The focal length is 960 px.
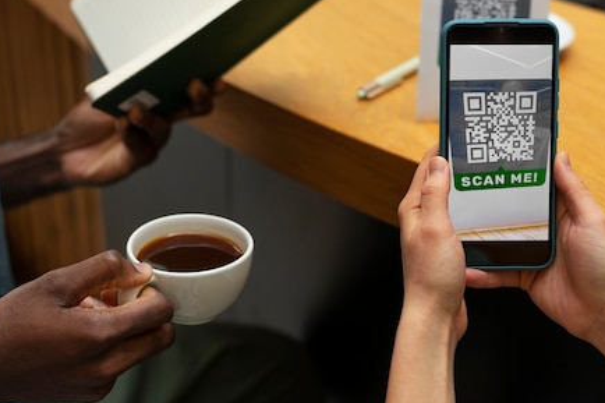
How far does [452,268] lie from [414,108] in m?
0.31

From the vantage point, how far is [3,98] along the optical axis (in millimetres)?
2105

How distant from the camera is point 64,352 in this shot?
32.4 inches

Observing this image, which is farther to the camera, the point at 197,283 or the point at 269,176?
the point at 269,176

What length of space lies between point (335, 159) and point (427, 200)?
0.24 metres

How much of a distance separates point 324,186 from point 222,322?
1.59 feet

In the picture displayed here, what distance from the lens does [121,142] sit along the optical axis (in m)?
1.26

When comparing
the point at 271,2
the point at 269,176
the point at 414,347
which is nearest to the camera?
the point at 414,347

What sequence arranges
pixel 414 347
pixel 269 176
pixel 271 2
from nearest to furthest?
pixel 414 347, pixel 271 2, pixel 269 176

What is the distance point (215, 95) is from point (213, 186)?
0.14 m

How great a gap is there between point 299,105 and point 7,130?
124 cm

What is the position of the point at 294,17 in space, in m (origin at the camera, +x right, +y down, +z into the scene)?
(-0.01, -0.21, 1.07)

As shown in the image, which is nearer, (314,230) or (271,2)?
(271,2)

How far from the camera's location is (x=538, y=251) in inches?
33.6

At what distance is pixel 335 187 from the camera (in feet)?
3.41

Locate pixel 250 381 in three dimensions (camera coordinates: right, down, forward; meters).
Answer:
(-0.07, 0.26, 1.37)

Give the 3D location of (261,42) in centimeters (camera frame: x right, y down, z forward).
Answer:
(-5, -18, 108)

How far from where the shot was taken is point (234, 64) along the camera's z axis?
1.10 m

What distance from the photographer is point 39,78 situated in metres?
1.97

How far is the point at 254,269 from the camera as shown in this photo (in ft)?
3.46

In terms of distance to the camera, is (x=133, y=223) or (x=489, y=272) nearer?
(x=489, y=272)

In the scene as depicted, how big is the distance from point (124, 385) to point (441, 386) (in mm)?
577

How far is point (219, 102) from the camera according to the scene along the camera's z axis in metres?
1.17
